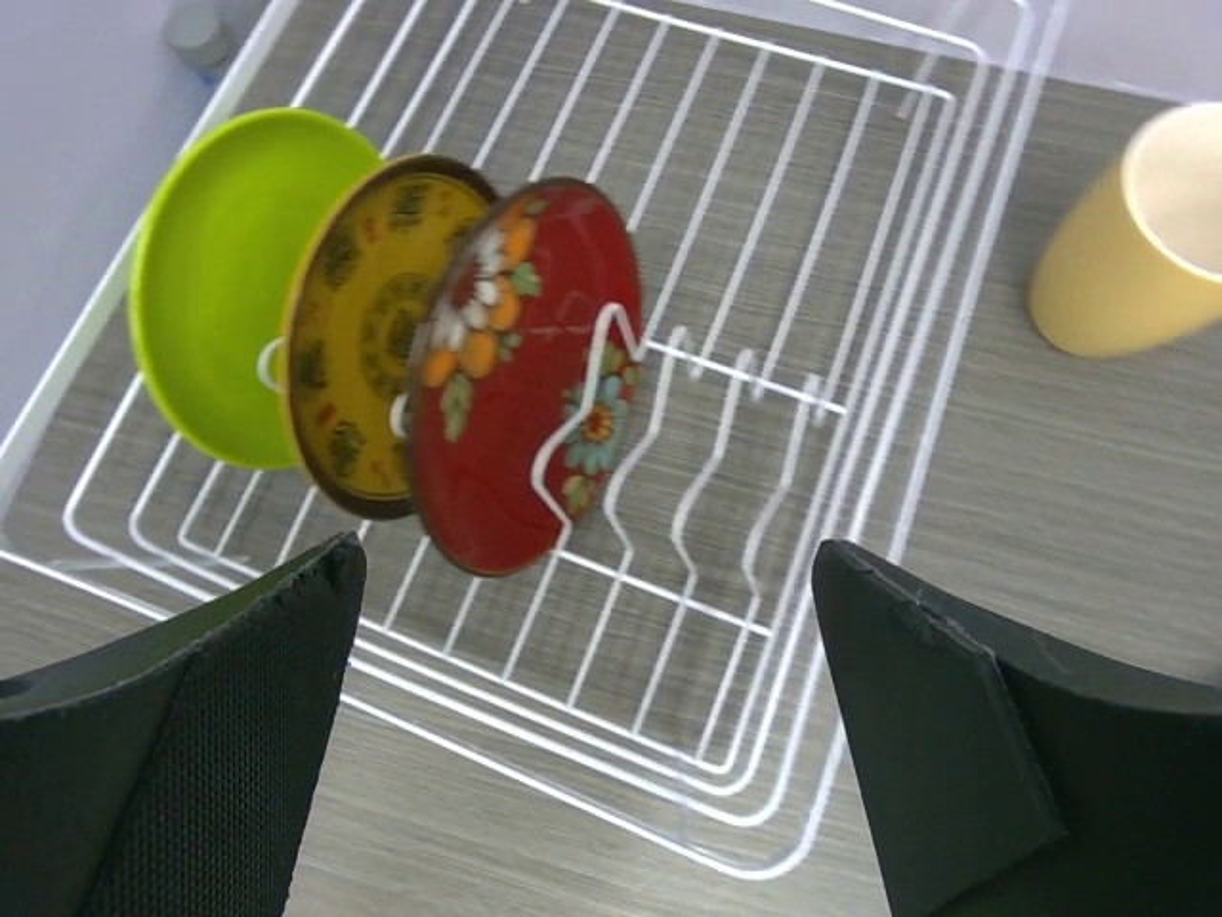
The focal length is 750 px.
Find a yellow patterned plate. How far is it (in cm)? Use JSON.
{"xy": [375, 262], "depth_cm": 29.1}
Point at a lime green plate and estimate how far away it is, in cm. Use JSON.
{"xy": [235, 214], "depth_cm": 28.1}
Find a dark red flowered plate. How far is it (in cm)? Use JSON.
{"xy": [503, 344], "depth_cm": 27.0}
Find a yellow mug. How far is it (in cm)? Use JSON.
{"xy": [1127, 281], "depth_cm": 30.4}
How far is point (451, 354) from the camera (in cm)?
25.2
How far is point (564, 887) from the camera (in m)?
0.325
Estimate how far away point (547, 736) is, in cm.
34.2
